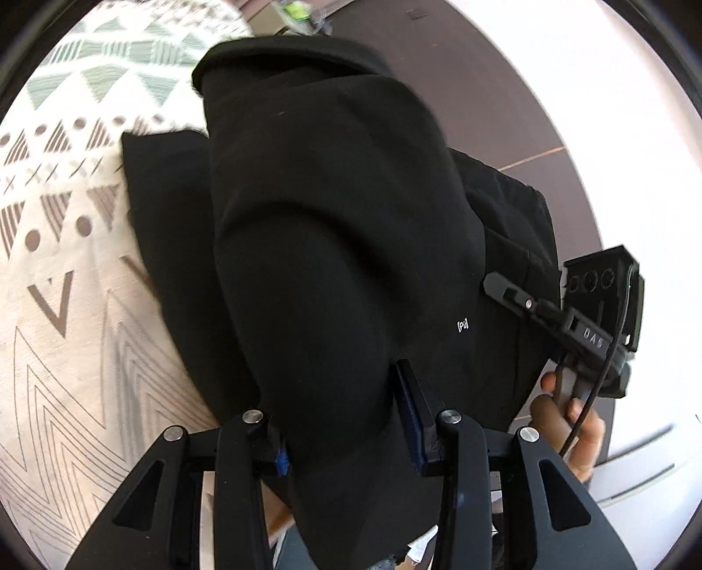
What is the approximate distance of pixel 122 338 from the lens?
13.4 cm

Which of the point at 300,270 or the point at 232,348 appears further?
the point at 232,348

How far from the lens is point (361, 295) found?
0.308 ft

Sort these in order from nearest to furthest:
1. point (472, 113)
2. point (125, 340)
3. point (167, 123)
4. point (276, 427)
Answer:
1. point (276, 427)
2. point (125, 340)
3. point (167, 123)
4. point (472, 113)

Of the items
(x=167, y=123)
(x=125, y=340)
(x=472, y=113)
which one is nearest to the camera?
(x=125, y=340)

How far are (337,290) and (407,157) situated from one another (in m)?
0.06

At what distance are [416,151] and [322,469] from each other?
125 mm

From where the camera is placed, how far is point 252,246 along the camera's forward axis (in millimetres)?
80

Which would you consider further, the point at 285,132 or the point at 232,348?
the point at 232,348

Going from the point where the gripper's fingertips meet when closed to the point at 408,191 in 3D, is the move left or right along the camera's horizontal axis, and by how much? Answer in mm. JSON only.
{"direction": "right", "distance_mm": 22}

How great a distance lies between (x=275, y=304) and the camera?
0.264 feet

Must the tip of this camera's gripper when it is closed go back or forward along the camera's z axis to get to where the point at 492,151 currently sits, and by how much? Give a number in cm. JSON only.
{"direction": "forward", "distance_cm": 71.6}

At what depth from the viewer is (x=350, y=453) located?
88mm

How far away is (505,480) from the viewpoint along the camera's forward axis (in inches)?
2.28

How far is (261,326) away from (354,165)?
0.06 meters

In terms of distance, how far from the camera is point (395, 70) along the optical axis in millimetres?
902

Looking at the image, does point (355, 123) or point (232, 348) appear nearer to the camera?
point (355, 123)

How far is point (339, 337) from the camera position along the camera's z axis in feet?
0.28

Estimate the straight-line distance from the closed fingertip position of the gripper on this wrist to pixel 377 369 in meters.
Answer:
0.04

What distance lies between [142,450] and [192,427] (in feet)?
0.15

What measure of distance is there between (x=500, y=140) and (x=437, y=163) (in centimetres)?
106.8

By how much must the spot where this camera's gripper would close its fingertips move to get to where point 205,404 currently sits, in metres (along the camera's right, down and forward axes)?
(-0.107, 0.047, 0.040)

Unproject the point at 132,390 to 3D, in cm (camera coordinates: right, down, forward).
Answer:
(-14.7, 6.4, 13.1)

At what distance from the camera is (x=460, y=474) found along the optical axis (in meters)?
0.05

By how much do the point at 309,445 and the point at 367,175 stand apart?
0.312 feet

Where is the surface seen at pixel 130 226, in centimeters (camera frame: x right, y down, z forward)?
(-17.4, -5.5, 15.7)

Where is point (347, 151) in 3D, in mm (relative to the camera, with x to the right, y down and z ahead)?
(-1, -50, 84)
